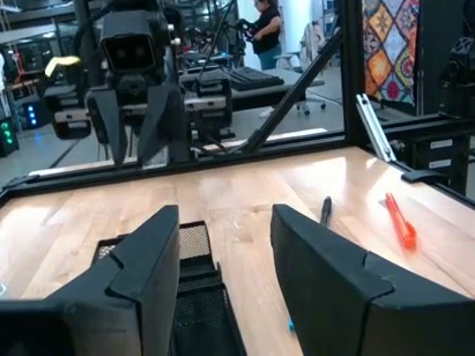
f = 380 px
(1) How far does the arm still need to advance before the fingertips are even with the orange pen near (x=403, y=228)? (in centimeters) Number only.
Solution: 28.3
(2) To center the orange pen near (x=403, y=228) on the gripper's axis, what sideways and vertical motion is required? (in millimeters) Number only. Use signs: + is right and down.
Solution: (243, 177)
